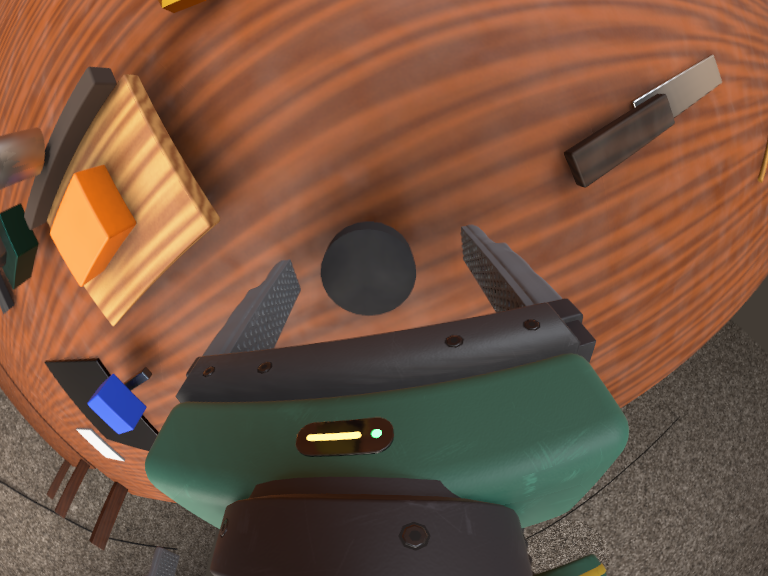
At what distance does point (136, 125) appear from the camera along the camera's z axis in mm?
112

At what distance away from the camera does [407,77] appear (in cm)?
14.7

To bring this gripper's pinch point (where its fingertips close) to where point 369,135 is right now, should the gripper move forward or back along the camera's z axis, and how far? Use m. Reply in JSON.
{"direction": "back", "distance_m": 0.019}

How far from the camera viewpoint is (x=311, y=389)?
63 mm

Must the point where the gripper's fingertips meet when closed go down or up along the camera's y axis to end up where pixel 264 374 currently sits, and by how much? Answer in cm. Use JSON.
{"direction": "down", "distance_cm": 4.1}

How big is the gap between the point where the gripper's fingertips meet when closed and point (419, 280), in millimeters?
46

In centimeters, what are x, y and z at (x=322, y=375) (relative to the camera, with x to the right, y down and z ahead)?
(-1.5, 2.1, 6.7)

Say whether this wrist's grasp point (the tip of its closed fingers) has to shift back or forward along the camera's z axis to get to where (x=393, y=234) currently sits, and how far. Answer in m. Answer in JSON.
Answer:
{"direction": "back", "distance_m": 0.026}

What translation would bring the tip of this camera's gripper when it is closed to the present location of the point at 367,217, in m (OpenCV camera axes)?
(-0.007, -0.029, 0.008)

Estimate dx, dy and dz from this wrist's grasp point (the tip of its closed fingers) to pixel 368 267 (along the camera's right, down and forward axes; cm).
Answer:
(-0.4, 0.7, -2.5)

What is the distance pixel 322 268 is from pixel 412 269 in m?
0.052

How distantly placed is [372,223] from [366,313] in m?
0.055

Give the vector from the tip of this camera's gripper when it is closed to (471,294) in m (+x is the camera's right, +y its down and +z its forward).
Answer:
(0.074, 0.024, 0.037)

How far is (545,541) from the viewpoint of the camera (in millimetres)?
1218

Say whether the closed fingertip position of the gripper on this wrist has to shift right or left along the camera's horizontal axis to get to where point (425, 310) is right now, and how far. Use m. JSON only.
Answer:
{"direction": "right", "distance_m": 0.037}

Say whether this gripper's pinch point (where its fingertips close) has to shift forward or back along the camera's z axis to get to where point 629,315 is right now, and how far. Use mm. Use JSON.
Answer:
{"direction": "forward", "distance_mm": 54}

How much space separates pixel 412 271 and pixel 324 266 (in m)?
0.050

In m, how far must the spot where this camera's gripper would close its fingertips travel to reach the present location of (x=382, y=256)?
0.028

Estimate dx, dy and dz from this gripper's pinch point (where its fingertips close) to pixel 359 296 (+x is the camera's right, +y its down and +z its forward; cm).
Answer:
(-1.0, 2.3, -1.6)

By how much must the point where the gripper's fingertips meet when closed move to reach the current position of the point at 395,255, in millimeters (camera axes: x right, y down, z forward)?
(11, 1, -27)
